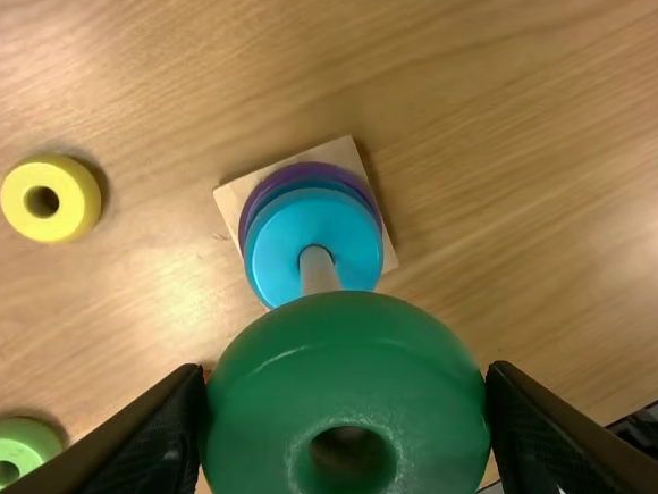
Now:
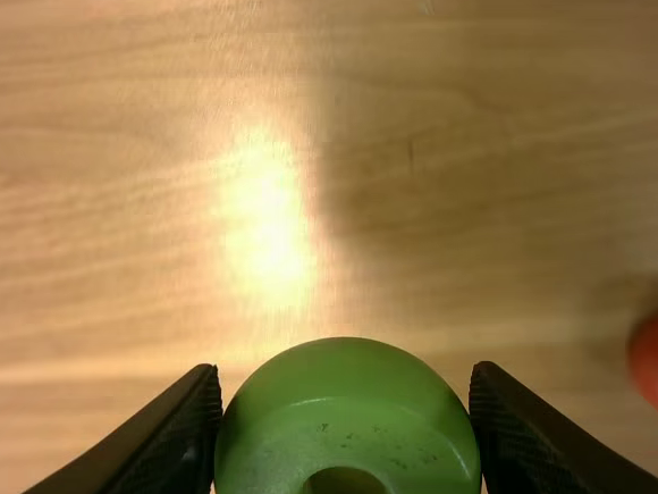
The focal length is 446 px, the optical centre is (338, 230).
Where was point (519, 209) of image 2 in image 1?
[76, 361]
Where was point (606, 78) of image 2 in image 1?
[77, 290]
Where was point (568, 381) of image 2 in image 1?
hidden
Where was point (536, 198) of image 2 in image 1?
[80, 352]
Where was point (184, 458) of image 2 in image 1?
on the gripper
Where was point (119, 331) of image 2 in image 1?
out of view
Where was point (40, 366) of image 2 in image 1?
out of view
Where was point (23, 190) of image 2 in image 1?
out of view
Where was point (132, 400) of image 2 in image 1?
out of view
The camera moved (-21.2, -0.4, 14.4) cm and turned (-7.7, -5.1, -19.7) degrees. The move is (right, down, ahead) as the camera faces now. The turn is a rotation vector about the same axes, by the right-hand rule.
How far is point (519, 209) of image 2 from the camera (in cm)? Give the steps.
In image 1: (76, 361)
Lens distortion: small
Corrected for the turn = (76, 361) rotated by (7.7, 5.1, 19.7) degrees = (113, 212)
Disparity in x = 113 − 519 = -406 px
Pixels from centre = 113 − 338 = -225 px
Depth = (focal length × move right − pixels from centre × move ahead) ÷ disparity = (446 × (-21.2) − (-225) × 14.4) ÷ (-406) = (-9455.2 − (-3240)) ÷ (-406) = -6215.2 ÷ (-406) = 15.3 cm
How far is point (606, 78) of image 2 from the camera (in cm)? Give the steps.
In image 1: (77, 290)
Lens distortion: small
Corrected for the turn = (77, 290) rotated by (7.7, 5.1, 19.7) degrees = (132, 149)
Disparity in x = 132 − 606 = -474 px
Pixels from centre = 132 − 338 = -206 px
Depth = (focal length × move right − pixels from centre × move ahead) ÷ disparity = (446 × (-21.2) − (-206) × 14.4) ÷ (-474) = (-9455.2 − (-2966.4)) ÷ (-474) = -6488.8 ÷ (-474) = 13.7 cm
